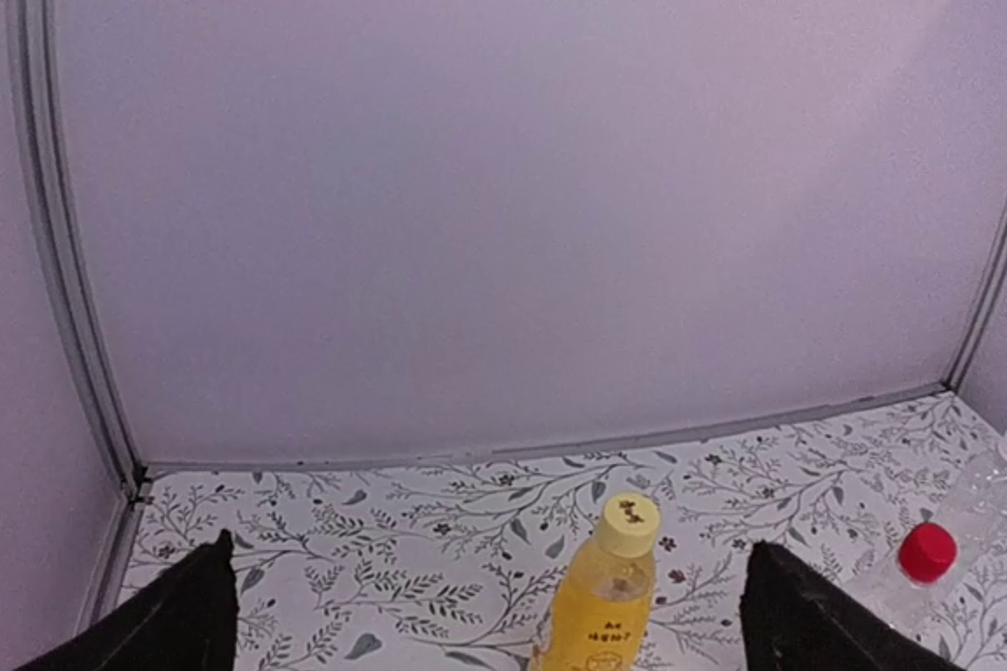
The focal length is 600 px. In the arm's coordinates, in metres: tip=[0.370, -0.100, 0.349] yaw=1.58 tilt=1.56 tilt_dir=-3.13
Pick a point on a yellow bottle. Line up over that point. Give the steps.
Yellow bottle: pixel (585, 650)
Going straight down, the gripper lands: below the image
Offset right in the image ≈ 0.071 m
Offset up in the image ≈ 0.108 m
Image right, in the arm's axes = (cos(yaw), sin(yaw)) = (cos(1.58), sin(1.58)) = (-0.009, 1.000)
Image up, in the arm's axes = (-sin(yaw), cos(yaw)) = (-1.000, -0.009)
Move = offset right × image right + offset up × image up = 0.071 × (-0.009, 1.000) + 0.108 × (-1.000, -0.009) = (-0.109, 0.070) m
Goal = tip + move = (0.370, -0.100) + (-0.109, 0.070) = (0.261, -0.030) m
Distance to move = √((-0.109)² + 0.070²) = 0.130 m
Already lined up (within 0.02 m)? 0.130 ≥ 0.02, so no
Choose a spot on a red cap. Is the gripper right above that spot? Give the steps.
Red cap: pixel (927, 552)
Going straight down, the gripper lands: below the image
Offset right in the image ≈ 0.238 m
Offset up in the image ≈ 0.086 m
Image right, in the arm's axes = (cos(yaw), sin(yaw)) = (cos(1.58), sin(1.58)) = (-0.009, 1.000)
Image up, in the arm's axes = (-sin(yaw), cos(yaw)) = (-1.000, -0.009)
Move = offset right × image right + offset up × image up = 0.238 × (-0.009, 1.000) + 0.086 × (-1.000, -0.009) = (-0.088, 0.237) m
Goal = tip + move = (0.370, -0.100) + (-0.088, 0.237) = (0.282, 0.137) m
Distance to move = √((-0.088)² + 0.237²) = 0.253 m
Lined up (within 0.02 m)? 0.253 ≥ 0.02, so no
